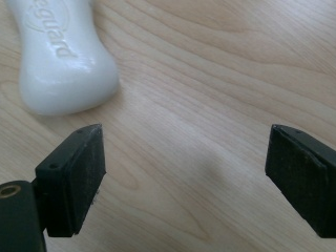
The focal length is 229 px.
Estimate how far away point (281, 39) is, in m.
0.16
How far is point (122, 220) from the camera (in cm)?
12.5
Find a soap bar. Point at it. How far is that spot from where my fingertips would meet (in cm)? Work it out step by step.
Where the fingertips would meet: at (185, 139), depth ≈ 11.2 cm
Soap bar: at (62, 58), depth ≈ 11.1 cm
Forward = object depth − fingertip depth = 11.1 − 11.2 = -0.1 cm
Right of the fingertips ≈ -6.0 cm
Down from the fingertips ≈ -4.0 cm
Total distance = √(forward² + right² + down²) = √((-0.1)² + (-6.0)² + (-4.0)²) = 7.2 cm
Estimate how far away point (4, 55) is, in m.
0.14
